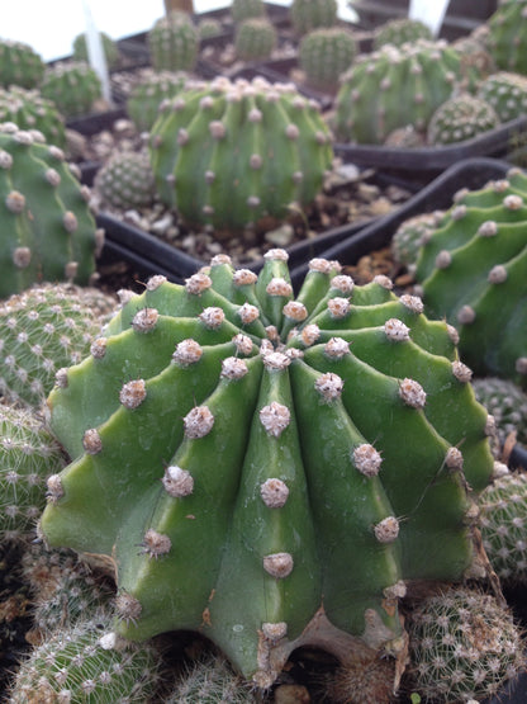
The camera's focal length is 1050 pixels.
Prompt: Does the width of the cactus crown at pixel (269, 459) exceed 20cm?
Response: no

Prompt: Depth reading at the cactus crown at pixel (269, 459), in cm?
Response: Depth: 21.5cm.

